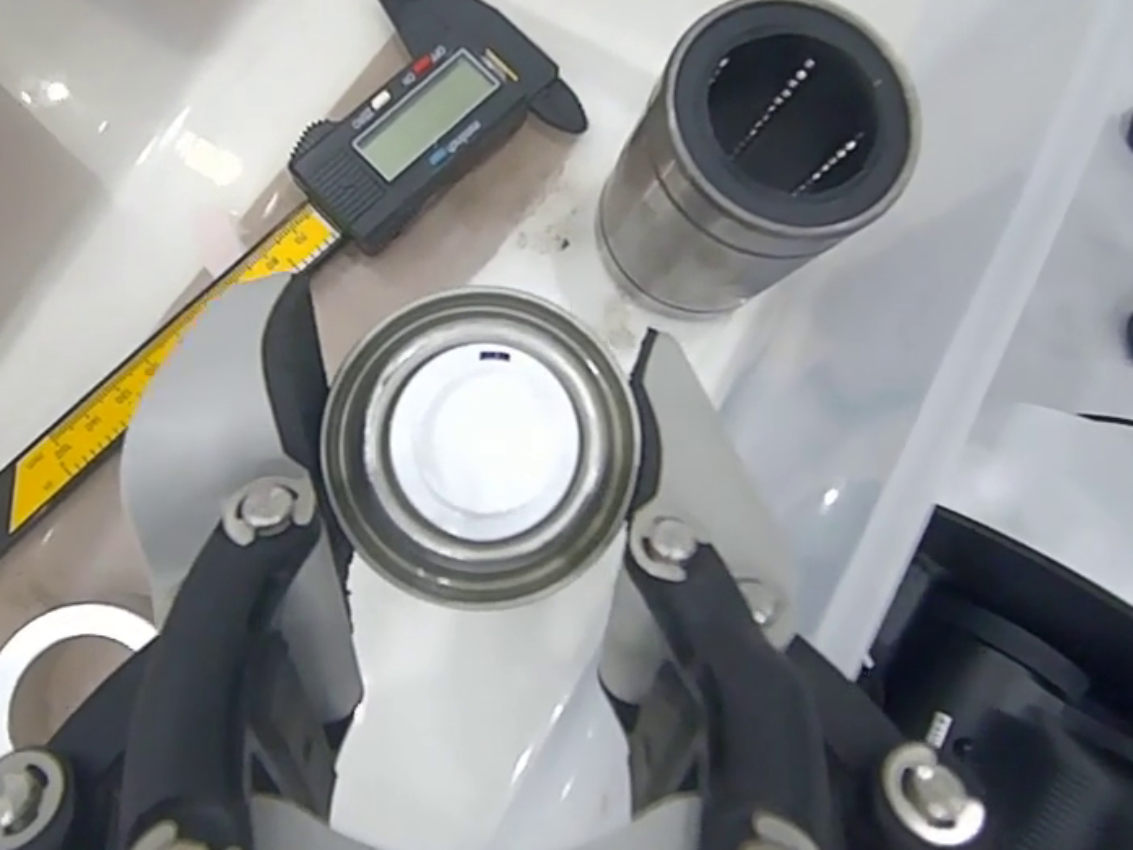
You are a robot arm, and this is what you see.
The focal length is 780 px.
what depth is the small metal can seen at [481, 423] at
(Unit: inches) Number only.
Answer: 4.3
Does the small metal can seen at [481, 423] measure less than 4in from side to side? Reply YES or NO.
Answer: YES
